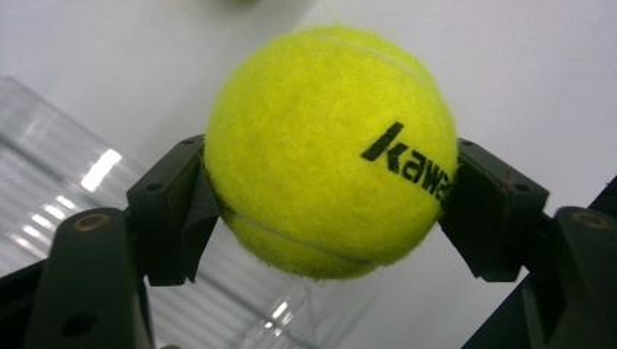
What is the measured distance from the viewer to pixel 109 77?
0.20 meters

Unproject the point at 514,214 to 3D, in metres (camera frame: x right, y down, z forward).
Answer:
(0.051, 0.010, 0.076)

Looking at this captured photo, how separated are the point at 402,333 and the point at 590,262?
202 mm

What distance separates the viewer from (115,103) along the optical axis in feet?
0.68

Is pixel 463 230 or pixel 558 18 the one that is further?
pixel 558 18

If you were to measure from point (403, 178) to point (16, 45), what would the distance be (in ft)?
0.84

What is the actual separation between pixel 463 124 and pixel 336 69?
0.590 ft

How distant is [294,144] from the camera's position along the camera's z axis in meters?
0.07

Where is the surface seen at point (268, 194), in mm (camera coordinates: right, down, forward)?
(-9, 5, 71)

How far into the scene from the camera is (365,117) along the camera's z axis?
6.8 centimetres

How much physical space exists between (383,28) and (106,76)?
7.27 inches

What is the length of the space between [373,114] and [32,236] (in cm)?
25.3

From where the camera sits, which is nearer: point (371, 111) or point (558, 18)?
point (371, 111)

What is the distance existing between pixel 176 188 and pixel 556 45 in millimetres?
263

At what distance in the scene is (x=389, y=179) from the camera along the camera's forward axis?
6.9cm

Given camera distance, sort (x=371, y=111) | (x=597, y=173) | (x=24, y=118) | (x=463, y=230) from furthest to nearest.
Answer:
1. (x=597, y=173)
2. (x=24, y=118)
3. (x=463, y=230)
4. (x=371, y=111)

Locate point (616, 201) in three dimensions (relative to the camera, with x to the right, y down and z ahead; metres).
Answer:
(0.224, 0.020, 0.227)

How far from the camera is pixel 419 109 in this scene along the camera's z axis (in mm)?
72

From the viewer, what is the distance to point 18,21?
0.20 metres

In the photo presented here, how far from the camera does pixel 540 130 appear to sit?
22.1cm

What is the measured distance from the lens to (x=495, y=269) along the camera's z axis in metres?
0.08

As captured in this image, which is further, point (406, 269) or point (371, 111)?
point (406, 269)

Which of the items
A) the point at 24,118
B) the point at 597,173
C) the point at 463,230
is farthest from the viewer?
the point at 597,173
